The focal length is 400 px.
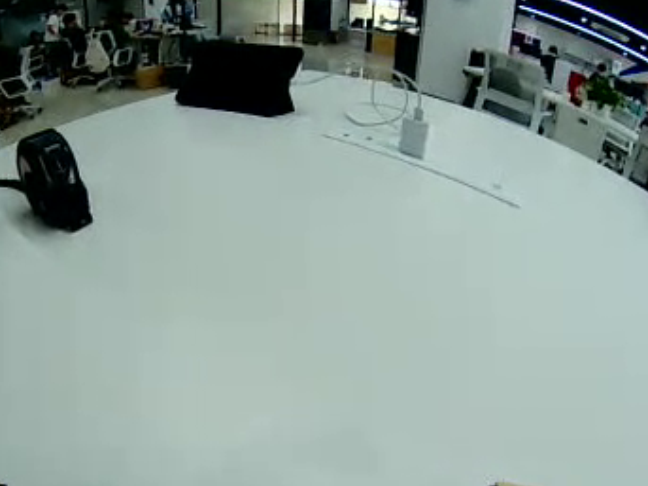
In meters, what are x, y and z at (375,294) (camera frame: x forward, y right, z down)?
(0.289, 0.037, 0.036)

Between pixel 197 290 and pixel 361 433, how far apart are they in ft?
0.488

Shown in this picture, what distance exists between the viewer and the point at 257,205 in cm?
38.3

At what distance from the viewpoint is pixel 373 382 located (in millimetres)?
219

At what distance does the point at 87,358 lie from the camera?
0.200 metres

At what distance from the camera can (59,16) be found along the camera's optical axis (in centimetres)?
420.8

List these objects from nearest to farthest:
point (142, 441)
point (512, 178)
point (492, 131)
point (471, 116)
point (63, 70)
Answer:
point (142, 441)
point (512, 178)
point (492, 131)
point (471, 116)
point (63, 70)

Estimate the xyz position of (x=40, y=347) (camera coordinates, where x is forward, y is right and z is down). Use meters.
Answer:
(0.199, -0.175, 0.061)

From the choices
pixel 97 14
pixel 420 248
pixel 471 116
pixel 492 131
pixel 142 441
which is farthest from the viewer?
pixel 97 14

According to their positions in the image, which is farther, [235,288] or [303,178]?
[303,178]

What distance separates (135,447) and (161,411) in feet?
0.083

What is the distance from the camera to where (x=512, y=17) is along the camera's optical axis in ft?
14.272

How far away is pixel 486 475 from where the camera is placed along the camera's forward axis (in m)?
0.175

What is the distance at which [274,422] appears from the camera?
0.188m

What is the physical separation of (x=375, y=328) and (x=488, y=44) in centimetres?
544.0

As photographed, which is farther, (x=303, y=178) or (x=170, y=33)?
(x=170, y=33)

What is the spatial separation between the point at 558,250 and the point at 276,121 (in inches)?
18.17

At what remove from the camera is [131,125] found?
1.974ft

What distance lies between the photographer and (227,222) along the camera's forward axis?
349mm

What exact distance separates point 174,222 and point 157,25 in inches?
218.76

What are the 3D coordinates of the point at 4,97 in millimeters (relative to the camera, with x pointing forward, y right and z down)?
(3200, -3338, -1812)

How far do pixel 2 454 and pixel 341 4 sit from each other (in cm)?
692.0

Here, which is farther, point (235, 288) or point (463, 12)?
point (463, 12)
